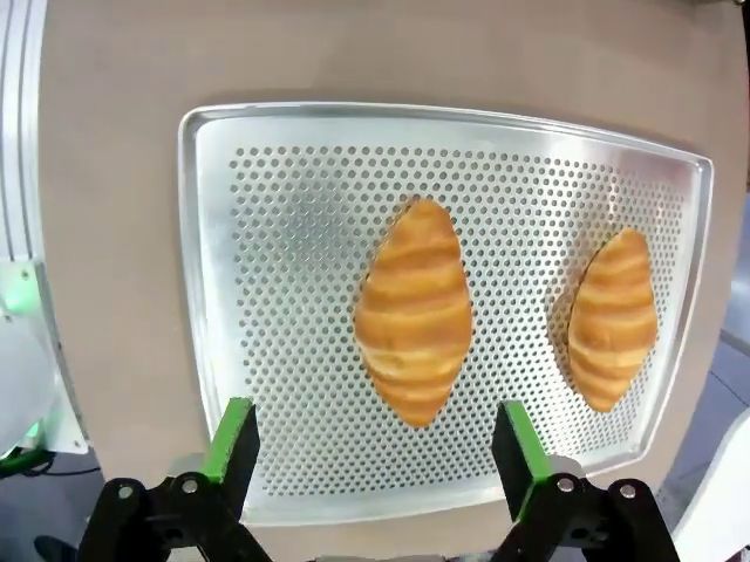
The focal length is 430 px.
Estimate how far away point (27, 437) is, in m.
0.37
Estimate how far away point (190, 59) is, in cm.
20.8
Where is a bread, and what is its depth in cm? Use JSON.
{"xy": [413, 315], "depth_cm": 23.0}
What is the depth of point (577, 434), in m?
0.34
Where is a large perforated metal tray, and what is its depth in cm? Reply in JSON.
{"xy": [295, 187], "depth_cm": 24.1}
